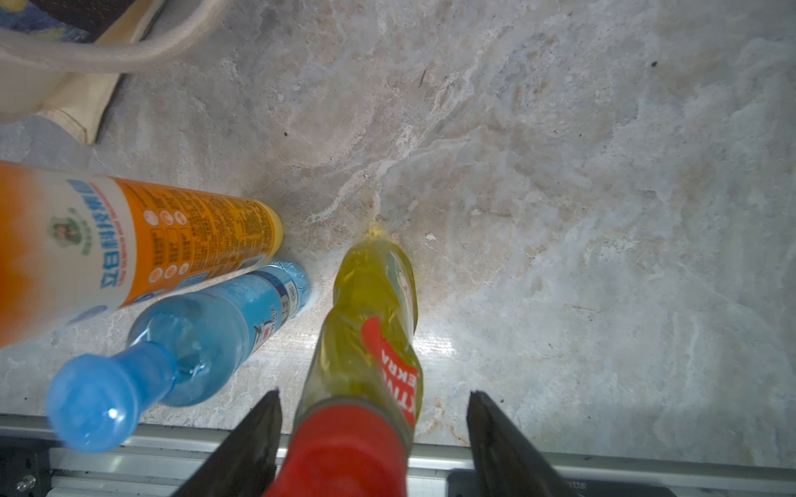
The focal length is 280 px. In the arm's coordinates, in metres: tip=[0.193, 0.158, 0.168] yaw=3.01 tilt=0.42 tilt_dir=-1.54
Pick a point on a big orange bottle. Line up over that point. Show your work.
Big orange bottle: pixel (106, 242)
Where the gripper would land: (394, 300)
Error right in the picture ≈ -0.095 m
Error up in the picture ≈ 0.052 m
Picture right, in the arm's axes = (cos(yaw), sin(yaw)) = (cos(3.01), sin(3.01)) = (-0.991, 0.131)
Picture up, in the arm's axes = (-sin(yaw), cos(yaw)) = (-0.131, -0.991)
Move = error right × picture right + error up × picture up = -0.095 × (-0.991, 0.131) + 0.052 × (-0.131, -0.991) = (0.087, -0.064) m
Goal = tip + move = (0.193, 0.158) + (0.087, -0.064) = (0.280, 0.094) m
Length of the move = √(0.087² + (-0.064)²) = 0.108 m
Already lined up (within 0.02 m)? 0.108 ≥ 0.02, so no
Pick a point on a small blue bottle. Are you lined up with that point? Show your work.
Small blue bottle: pixel (195, 335)
Where the gripper would land: (394, 300)
Error right in the picture ≈ -0.086 m
Error up in the picture ≈ 0.013 m (measured parallel to the ground, though from here the point appears below the landing spot)
Picture right, in the arm's axes = (cos(yaw), sin(yaw)) = (cos(3.01), sin(3.01)) = (-0.991, 0.131)
Picture up, in the arm's axes = (-sin(yaw), cos(yaw)) = (-0.131, -0.991)
Move = error right × picture right + error up × picture up = -0.086 × (-0.991, 0.131) + 0.013 × (-0.131, -0.991) = (0.084, -0.024) m
Goal = tip + move = (0.193, 0.158) + (0.084, -0.024) = (0.277, 0.134) m
Length of the move = √(0.084² + (-0.024)²) = 0.087 m
Lined up (within 0.02 m)? 0.087 ≥ 0.02, so no
